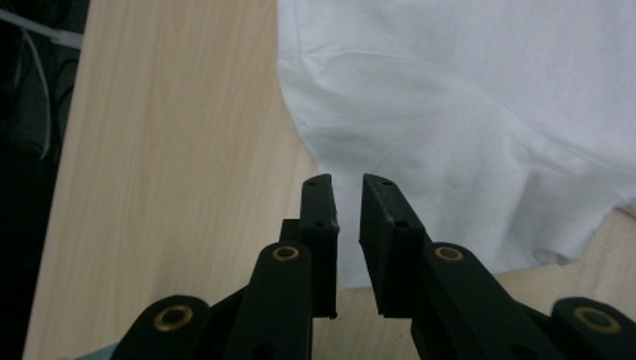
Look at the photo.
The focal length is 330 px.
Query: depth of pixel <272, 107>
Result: From the lens, pixel <272, 107> is about 20.1 centimetres away.
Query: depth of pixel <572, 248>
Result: From the lens, pixel <572, 248> is about 13.8 centimetres away.
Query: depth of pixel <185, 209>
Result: From the lens, pixel <185, 209> is about 23.0 centimetres away.
